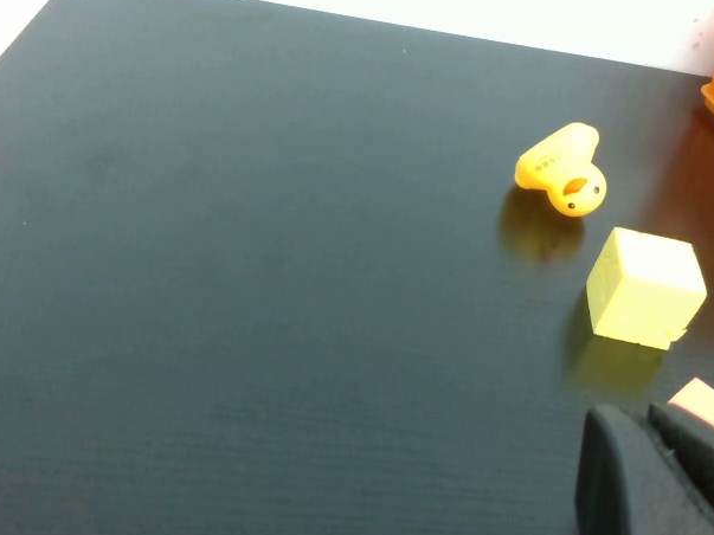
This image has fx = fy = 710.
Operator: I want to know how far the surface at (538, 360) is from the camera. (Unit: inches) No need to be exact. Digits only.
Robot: 12
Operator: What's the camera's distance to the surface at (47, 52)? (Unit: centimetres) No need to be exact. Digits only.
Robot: 45
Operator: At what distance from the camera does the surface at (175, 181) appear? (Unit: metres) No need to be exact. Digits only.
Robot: 0.37
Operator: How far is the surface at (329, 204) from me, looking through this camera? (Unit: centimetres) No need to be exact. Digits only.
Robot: 38
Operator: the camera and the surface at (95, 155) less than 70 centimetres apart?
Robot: Yes
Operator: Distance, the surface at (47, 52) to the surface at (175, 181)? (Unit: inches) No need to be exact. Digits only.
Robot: 6
